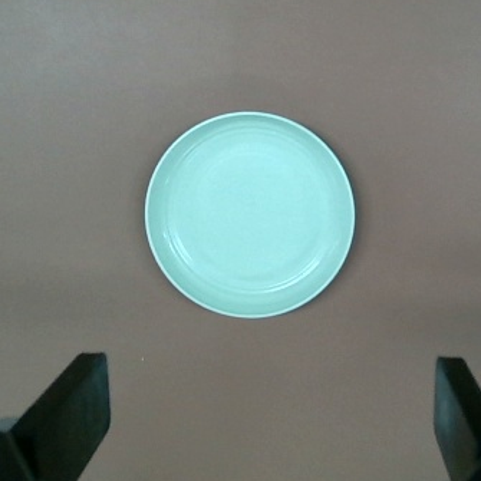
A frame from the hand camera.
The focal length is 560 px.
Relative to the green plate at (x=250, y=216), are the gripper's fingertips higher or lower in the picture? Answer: lower
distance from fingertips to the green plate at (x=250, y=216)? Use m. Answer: 0.389 m
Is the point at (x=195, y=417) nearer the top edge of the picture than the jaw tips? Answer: no
